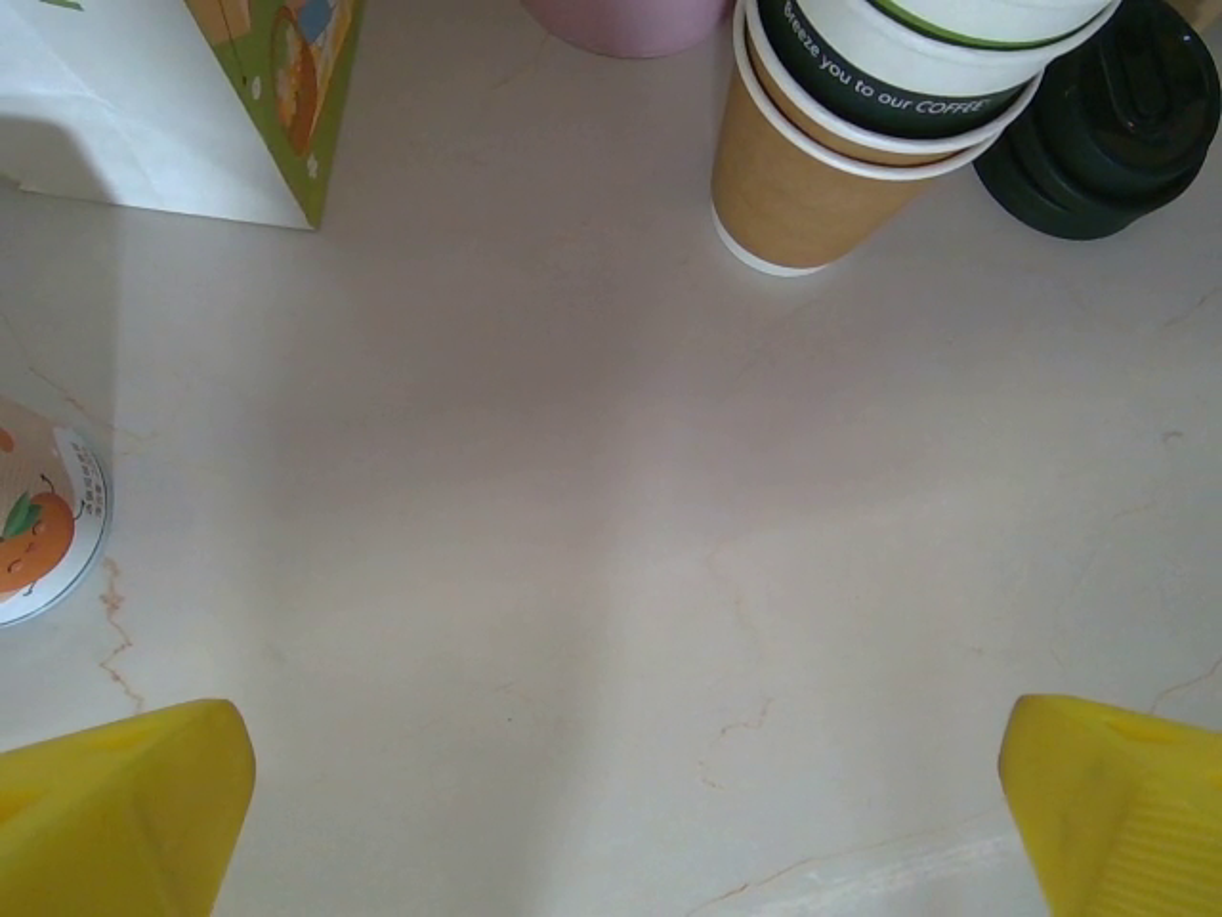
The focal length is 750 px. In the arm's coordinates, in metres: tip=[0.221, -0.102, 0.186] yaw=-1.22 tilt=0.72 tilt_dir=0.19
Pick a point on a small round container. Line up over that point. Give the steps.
Small round container: at (52, 478)
Going straight down, the gripper lands at: (559, 686)
Gap right in the picture: about -0.155 m
Gap up in the picture: about 0.064 m
Picture right, in the arm's axes = (cos(yaw), sin(yaw)) = (cos(-1.22), sin(-1.22)) = (0.344, -0.939)
Picture up, in the arm's axes = (-sin(yaw), cos(yaw)) = (0.939, 0.344)
Move = gap right * picture right + gap up * picture up = -0.155 * (0.344, -0.939) + 0.064 * (0.939, 0.344) = (0.007, 0.168) m
New position = tip + move = (0.221, -0.102) + (0.007, 0.168) = (0.228, 0.066) m
Length of the move = sqrt(0.007^2 + 0.168^2) = 0.168 m
Lined up to begin with (within 0.02 m)? 0.168 >= 0.02, so no
